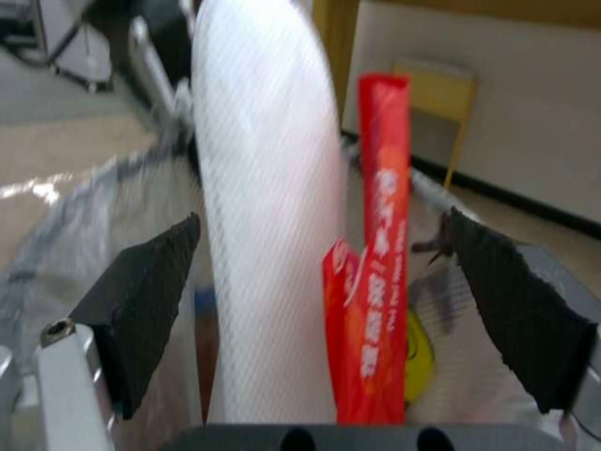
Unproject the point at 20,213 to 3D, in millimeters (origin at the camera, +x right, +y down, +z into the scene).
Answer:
(-806, -24, 874)

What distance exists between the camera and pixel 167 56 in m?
0.18

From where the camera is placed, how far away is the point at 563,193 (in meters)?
1.26

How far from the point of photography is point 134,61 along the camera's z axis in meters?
0.18

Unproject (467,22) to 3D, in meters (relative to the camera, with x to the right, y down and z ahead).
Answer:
(0.741, -0.677, 1.346)

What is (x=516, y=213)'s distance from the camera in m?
1.33

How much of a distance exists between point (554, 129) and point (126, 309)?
1630 mm

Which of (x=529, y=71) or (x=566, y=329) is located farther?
(x=529, y=71)

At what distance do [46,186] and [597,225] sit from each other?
2.06 meters

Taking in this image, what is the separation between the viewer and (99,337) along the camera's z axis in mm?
68

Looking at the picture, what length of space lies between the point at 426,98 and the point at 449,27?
1.104 feet

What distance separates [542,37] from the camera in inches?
47.85

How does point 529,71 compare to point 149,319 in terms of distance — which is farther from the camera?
point 529,71

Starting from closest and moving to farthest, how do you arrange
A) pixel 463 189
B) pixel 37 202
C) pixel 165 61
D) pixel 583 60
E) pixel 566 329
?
pixel 566 329 → pixel 165 61 → pixel 37 202 → pixel 583 60 → pixel 463 189

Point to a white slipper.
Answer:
(269,188)

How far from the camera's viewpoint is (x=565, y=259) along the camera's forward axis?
1.09m

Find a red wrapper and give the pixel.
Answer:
[383, 250]

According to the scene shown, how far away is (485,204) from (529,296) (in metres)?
1.49

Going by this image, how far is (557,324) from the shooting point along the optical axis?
7.7cm
